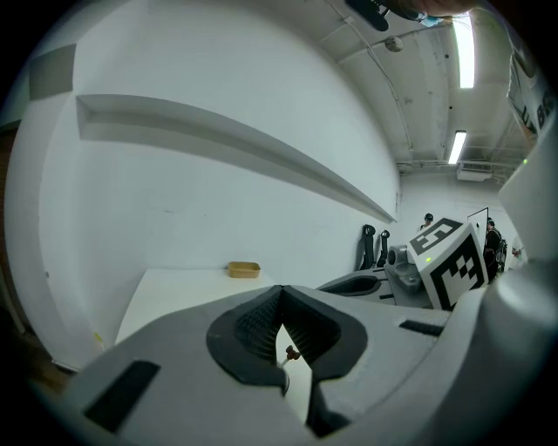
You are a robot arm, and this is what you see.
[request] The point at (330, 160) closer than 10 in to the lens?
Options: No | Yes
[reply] No
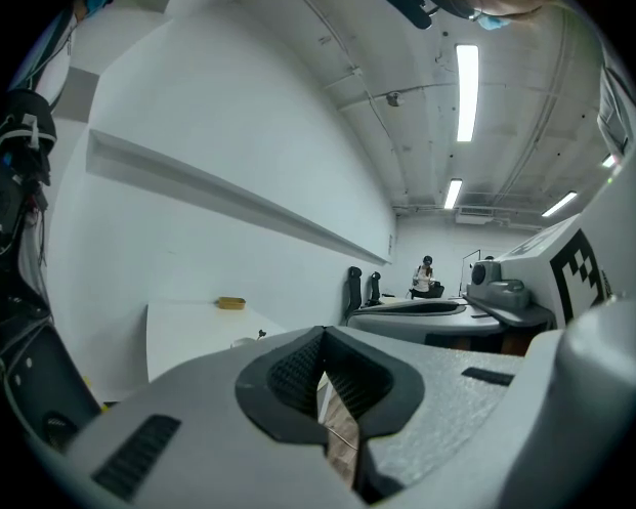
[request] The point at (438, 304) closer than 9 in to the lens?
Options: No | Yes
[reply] Yes
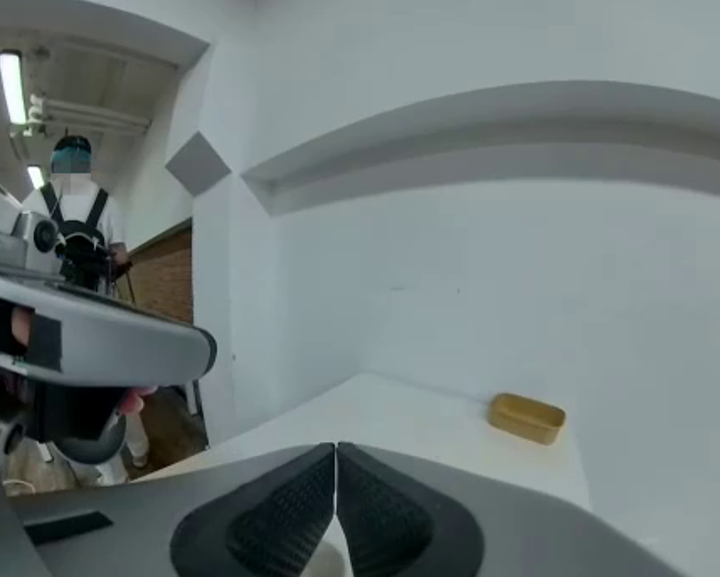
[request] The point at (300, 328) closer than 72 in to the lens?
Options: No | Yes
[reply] Yes
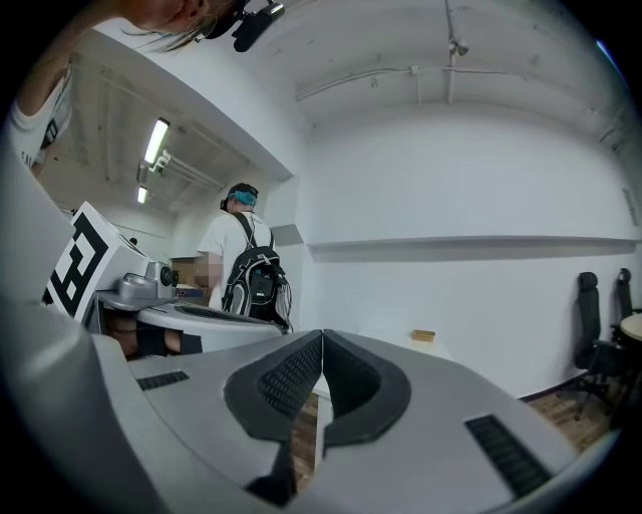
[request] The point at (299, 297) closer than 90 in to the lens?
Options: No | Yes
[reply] Yes
